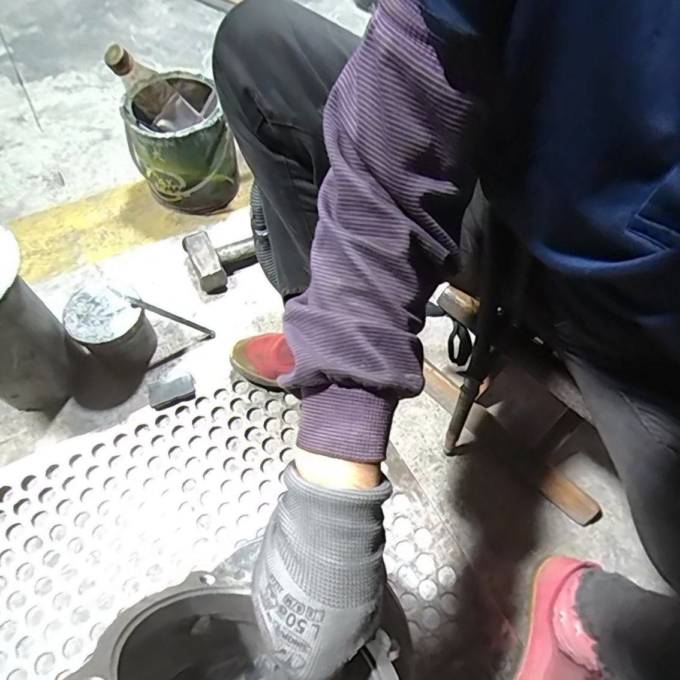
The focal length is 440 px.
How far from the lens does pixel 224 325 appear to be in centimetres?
65.7

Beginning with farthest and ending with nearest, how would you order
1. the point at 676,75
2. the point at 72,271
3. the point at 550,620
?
the point at 72,271 > the point at 550,620 > the point at 676,75

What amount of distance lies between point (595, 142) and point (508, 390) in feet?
1.643

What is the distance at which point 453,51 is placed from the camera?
191 mm

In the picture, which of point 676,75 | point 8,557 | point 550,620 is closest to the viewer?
point 676,75

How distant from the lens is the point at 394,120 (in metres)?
0.220

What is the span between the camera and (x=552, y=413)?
0.593 m

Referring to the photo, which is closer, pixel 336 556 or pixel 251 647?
pixel 336 556

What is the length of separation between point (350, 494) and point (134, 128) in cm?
62.1

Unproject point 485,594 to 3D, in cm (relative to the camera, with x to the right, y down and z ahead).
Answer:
(16.2, 28.4, 49.3)

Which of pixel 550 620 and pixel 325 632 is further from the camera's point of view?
pixel 550 620

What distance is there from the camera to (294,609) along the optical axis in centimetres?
23.2

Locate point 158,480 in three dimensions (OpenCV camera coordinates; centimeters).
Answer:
(-22.0, 17.0, 53.6)

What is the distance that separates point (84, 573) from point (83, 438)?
15.5 centimetres

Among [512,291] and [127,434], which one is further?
[127,434]

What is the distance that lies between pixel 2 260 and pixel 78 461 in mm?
250

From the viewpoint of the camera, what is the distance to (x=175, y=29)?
0.917 m

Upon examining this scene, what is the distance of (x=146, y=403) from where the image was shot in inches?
23.13

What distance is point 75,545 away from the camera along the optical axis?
0.497 metres

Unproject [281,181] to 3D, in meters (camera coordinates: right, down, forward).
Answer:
(-0.055, -0.150, 0.417)

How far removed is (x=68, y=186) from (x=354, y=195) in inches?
28.06

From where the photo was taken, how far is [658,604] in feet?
1.077

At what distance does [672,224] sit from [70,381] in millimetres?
628
